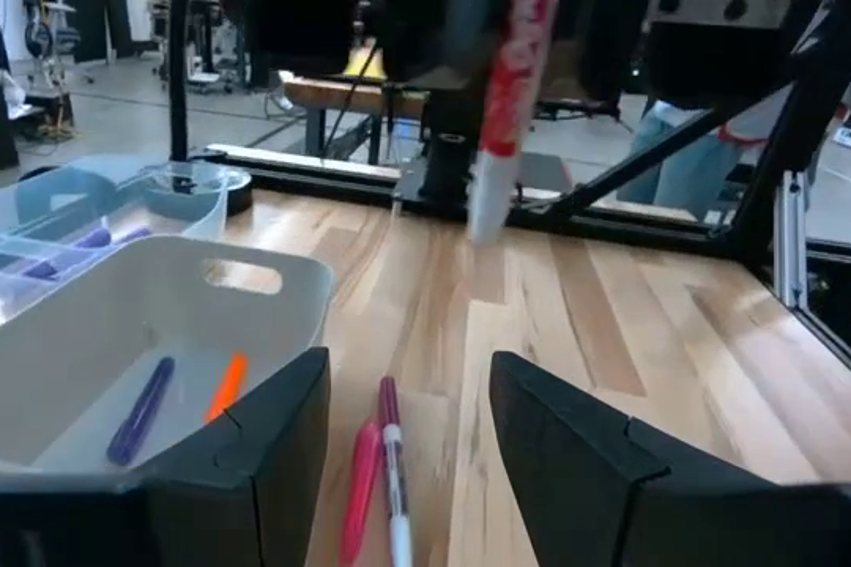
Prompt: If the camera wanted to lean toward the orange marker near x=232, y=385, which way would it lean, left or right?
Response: left

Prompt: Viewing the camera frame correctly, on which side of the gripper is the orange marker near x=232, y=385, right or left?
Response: left

